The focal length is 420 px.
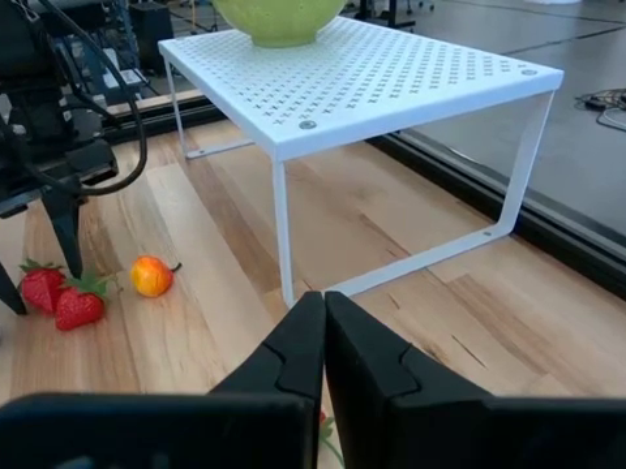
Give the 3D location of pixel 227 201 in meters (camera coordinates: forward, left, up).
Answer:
(0.441, 0.091, 0.035)

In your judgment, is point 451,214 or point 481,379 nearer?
point 481,379

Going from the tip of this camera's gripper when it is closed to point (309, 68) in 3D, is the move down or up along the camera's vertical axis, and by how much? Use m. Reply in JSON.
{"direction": "up", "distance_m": 0.152}

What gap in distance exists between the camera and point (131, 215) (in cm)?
42.3

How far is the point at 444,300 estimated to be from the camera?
0.320m

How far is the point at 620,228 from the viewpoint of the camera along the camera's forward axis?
1907mm

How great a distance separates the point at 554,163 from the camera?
2396 millimetres

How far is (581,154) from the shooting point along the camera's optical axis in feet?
8.159

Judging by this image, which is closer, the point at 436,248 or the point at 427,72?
the point at 427,72

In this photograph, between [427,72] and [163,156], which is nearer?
[427,72]

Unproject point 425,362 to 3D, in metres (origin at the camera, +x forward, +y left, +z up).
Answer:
(0.069, -0.018, -0.021)

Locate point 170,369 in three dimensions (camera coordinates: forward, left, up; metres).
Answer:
(0.272, 0.094, -0.089)

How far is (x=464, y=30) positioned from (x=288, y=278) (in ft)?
16.937

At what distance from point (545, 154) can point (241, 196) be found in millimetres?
2522

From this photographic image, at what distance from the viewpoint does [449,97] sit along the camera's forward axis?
0.273 metres

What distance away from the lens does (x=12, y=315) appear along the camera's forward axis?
311 millimetres

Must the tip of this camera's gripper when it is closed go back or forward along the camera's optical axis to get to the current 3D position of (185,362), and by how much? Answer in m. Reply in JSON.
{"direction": "forward", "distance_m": 0.166}

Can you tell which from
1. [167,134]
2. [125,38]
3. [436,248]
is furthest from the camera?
[125,38]

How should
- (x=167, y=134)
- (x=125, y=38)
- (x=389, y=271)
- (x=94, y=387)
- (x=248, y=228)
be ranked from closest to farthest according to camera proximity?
(x=94, y=387) → (x=389, y=271) → (x=248, y=228) → (x=167, y=134) → (x=125, y=38)

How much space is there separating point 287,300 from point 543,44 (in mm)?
4696

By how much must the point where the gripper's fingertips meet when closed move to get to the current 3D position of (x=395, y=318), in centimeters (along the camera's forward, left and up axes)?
(19.6, -5.5, -4.1)

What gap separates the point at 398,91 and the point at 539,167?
2411 mm

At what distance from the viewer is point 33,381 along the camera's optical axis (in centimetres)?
26.4

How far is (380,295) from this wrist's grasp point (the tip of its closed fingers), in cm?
22.2

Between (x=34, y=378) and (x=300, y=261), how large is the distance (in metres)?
0.210

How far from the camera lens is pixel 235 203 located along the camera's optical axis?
436 mm

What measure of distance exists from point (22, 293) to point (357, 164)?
358 mm
